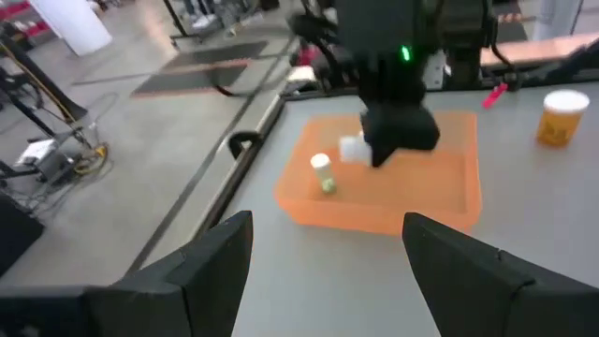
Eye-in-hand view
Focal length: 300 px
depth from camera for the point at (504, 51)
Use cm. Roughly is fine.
approx. 59 cm
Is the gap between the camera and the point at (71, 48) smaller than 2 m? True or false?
false
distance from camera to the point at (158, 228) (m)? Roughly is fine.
approx. 1.78 m
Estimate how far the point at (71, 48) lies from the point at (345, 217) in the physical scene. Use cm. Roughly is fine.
approx. 605 cm
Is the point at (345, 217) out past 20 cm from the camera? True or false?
true
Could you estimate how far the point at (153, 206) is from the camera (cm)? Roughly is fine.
approx. 195 cm
